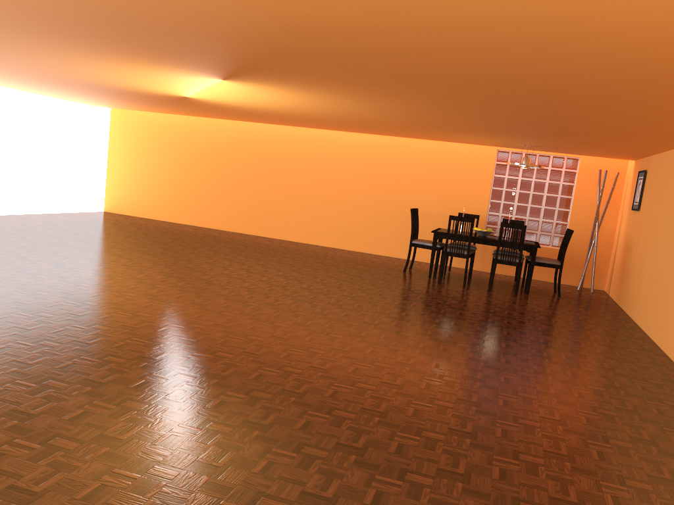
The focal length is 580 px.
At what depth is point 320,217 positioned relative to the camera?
8894 millimetres

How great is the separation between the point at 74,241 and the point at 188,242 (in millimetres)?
1419

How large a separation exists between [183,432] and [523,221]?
6.16 metres

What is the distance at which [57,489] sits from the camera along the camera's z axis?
6.12 ft

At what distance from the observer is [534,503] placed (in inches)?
84.2

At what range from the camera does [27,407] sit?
7.90 ft

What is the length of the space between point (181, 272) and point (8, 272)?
145 centimetres

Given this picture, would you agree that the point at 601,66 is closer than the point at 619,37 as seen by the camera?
No

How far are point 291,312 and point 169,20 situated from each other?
8.02 ft

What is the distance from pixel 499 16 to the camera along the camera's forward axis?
2051mm

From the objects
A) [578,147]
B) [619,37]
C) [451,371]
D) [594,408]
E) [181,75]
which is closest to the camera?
[619,37]

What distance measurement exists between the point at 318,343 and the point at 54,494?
2.12 meters

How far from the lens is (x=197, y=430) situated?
2.39 m

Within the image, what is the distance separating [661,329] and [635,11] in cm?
384

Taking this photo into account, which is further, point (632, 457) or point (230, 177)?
point (230, 177)

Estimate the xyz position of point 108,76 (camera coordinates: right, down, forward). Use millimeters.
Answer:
(-2023, -1562, 5177)

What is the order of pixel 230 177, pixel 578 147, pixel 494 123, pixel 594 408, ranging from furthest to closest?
1. pixel 230 177
2. pixel 578 147
3. pixel 494 123
4. pixel 594 408

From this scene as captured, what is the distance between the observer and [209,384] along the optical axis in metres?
2.89

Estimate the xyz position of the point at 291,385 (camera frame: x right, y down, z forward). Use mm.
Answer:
(-232, 687, 3010)

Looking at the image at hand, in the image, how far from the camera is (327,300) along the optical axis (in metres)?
5.12

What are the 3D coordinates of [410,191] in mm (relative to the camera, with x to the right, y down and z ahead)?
(1063, -882, 8458)

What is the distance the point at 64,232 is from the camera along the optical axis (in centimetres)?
717

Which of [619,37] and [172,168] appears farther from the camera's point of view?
[172,168]
